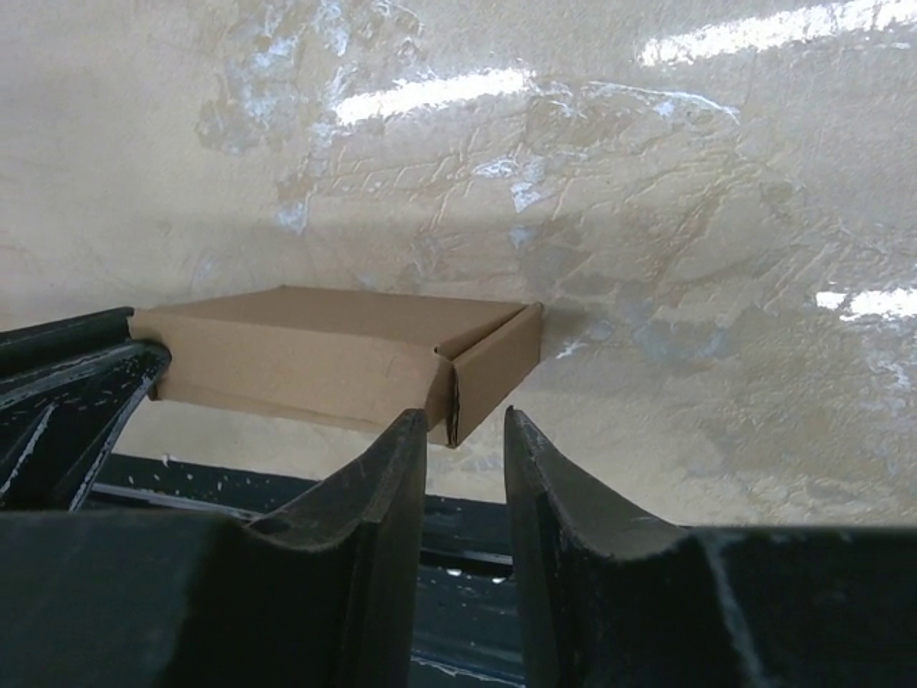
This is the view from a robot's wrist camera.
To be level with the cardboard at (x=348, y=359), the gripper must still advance 2.3 cm.
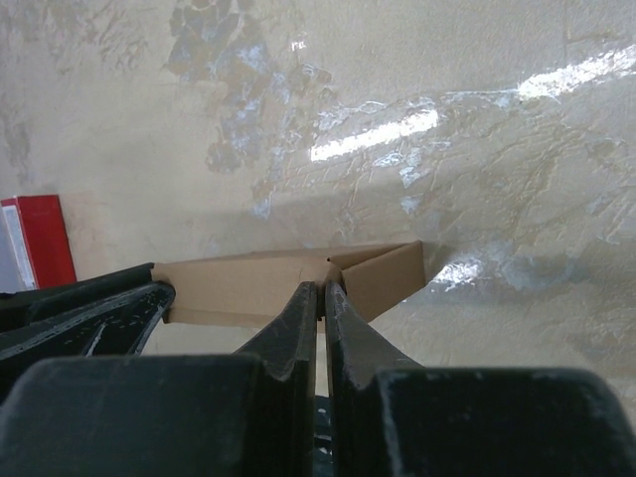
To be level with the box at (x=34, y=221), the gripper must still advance 22.1 cm.
